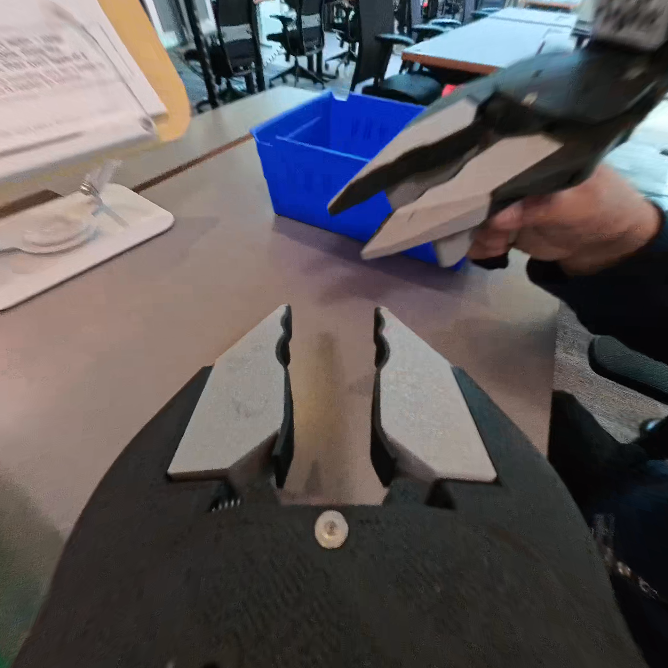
- camera-to-spot at pixel (305,72) distance (centimetres): 345.2
- shallower of the spot at pixel (647,224) and the spot at pixel (88,342): spot at pixel (647,224)
- the spot at pixel (114,472) vs the spot at pixel (276,37) farther: spot at pixel (276,37)
- depth of the spot at pixel (606,342) (centimetres): 38.2
- the spot at pixel (215,406) → the spot at pixel (114,472) length (centimetres): 2.5
- the spot at pixel (647,224)–the spot at pixel (305,72) distance (centimetres): 457.7
- direct distance the spot at pixel (276,37)–the spot at pixel (88,342) (centimetres): 428.5
